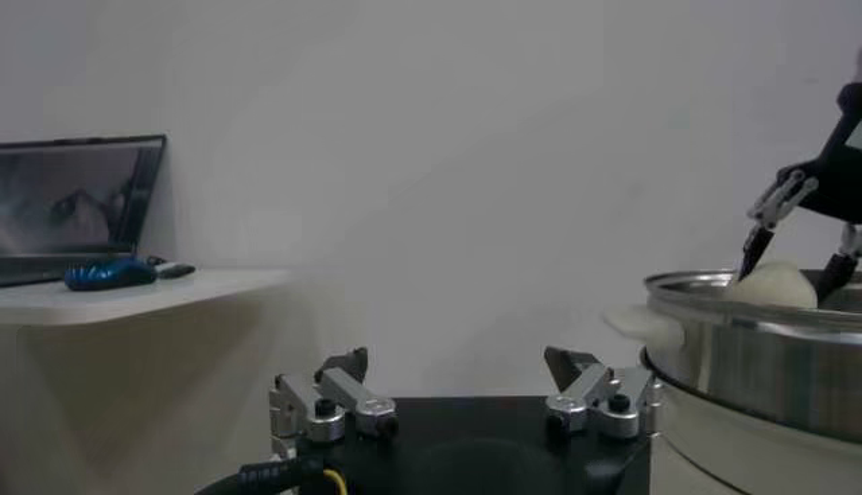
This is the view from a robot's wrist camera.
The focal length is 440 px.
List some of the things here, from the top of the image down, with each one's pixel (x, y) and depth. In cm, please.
- black laptop: [65, 203], 73.7 cm
- small black object: [166, 271], 58.0 cm
- blue computer mouse: [123, 272], 47.9 cm
- silver steamer pot: [802, 369], 25.4 cm

